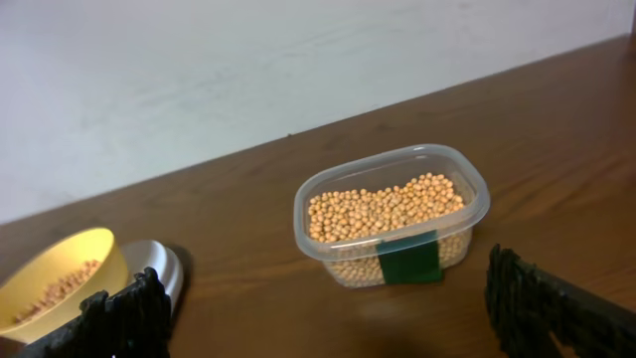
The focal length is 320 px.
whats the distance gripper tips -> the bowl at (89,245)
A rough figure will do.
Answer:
370 mm
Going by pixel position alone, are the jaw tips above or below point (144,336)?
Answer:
above
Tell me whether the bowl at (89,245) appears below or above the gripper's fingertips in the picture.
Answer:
above
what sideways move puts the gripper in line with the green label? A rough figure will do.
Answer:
75 mm to the right
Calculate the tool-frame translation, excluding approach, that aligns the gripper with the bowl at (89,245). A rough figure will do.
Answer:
256 mm to the left; 148 mm down
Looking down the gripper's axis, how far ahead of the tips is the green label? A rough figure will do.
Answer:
133 mm
